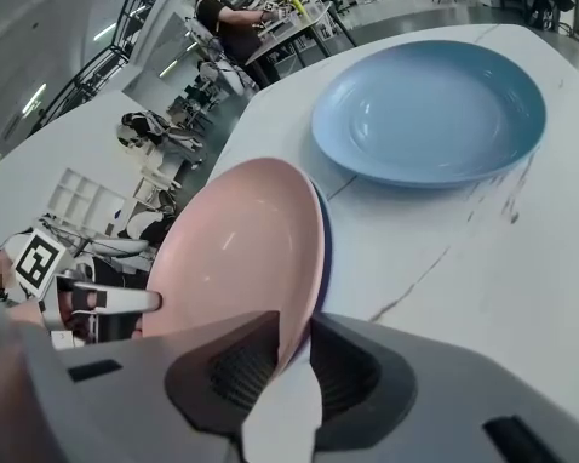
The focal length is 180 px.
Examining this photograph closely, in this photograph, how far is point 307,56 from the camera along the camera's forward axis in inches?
93.99

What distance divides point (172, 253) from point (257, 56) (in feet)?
4.872

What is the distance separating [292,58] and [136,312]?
425.9cm

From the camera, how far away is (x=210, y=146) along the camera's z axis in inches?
120.94

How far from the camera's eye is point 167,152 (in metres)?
2.715

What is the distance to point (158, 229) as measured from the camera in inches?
89.28

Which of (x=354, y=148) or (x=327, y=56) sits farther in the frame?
(x=327, y=56)

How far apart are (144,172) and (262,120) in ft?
11.558

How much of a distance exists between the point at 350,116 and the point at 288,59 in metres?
4.101

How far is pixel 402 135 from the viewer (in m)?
0.162

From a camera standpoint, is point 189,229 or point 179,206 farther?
point 179,206

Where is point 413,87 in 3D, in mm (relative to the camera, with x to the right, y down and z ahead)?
(160, -186, 170)

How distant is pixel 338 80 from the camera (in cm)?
20.8

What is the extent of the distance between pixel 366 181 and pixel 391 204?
0.121ft

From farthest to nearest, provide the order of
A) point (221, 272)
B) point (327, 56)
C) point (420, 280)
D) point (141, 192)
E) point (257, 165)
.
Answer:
point (141, 192) → point (327, 56) → point (221, 272) → point (257, 165) → point (420, 280)

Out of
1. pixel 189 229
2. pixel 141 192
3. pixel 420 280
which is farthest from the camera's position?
pixel 141 192

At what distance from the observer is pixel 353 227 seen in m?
0.162

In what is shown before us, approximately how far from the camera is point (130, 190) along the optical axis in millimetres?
2521

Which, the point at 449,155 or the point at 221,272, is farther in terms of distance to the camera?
the point at 221,272

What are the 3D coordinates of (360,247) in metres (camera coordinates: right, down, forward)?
(0.061, 0.014, 0.151)

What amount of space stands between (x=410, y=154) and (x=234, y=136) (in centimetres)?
40.6

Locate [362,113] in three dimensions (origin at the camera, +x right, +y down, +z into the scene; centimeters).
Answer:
(9.5, -15.5, 20.3)

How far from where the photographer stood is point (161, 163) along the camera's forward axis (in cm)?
275.4
